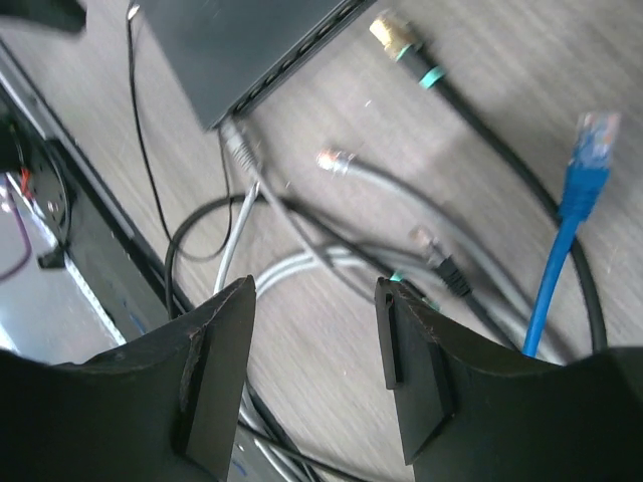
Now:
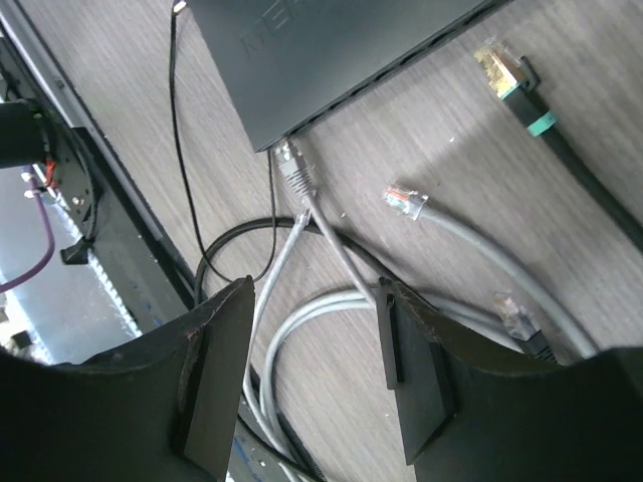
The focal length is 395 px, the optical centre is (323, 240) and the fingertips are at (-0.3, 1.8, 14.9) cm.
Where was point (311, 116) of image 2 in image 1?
[248, 92]
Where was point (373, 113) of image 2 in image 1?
[303, 89]
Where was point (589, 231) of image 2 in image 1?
[484, 169]
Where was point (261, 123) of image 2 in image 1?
[207, 102]
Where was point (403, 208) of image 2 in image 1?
[333, 167]
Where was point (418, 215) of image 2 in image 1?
[346, 173]
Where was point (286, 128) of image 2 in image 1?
[228, 104]
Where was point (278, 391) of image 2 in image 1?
[249, 368]
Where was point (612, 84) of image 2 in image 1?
[481, 40]
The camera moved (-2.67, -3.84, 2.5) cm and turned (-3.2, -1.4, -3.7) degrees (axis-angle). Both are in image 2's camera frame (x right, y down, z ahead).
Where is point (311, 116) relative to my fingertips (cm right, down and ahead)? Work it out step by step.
Match in image 1: (248, 92)
Lens distortion: small
With the camera's turn undone = (248, 92) rotated by (3.2, 1.4, 3.7) degrees = (267, 63)
Parallax in y = 63 - 116 = -53 px
Pixels from centre = 63 - 240 = -177 px
Depth = (focal length * move down - pixels from centre * move ahead) / parallax = (395 * (-3.84) - (-177) * 2.5) / (-53) = (-1516.8 - (-442.5)) / (-53) = -1074.3 / (-53) = 20.3 cm
Right of the camera = (x - centre x) * depth / focal length = (311 - 323) * 20.3 / 395 = -0.6 cm
Down from the camera = (y - centre y) * depth / focal length = (116 - 240) * 20.3 / 395 = -6.4 cm
From the fingertips = (right, down, depth) - fingertips = (-0.6, -6.4, 20.3) - (-0.3, 1.8, 14.9) = (-0.3, -8.2, 5.4) cm
If I closed now, would that point be between the fingertips? no
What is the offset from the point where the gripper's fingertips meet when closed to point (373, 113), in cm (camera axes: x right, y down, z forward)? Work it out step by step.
Match in image 1: (303, 89)
Lens distortion: small
With the camera's turn undone = (303, 89) rotated by (3.2, 1.4, 3.7) degrees = (323, 63)
Parallax in x = 323 - 373 = -50 px
Pixels from centre = 323 - 323 = 0 px
Depth = (focal length * move right - pixels from centre * move ahead) / parallax = (395 * (-2.67) - 0 * 2.5) / (-50) = (-1054.65 - 0) / (-50) = -1054.65 / (-50) = 21.1 cm
Right of the camera = (x - centre x) * depth / focal length = (373 - 323) * 21.1 / 395 = 2.7 cm
Down from the camera = (y - centre y) * depth / focal length = (113 - 240) * 21.1 / 395 = -6.8 cm
From the fingertips = (right, down, depth) - fingertips = (2.7, -6.8, 21.1) - (-0.3, 1.8, 14.9) = (3.0, -8.6, 6.2) cm
If I closed now, would that point be between the fingertips? no
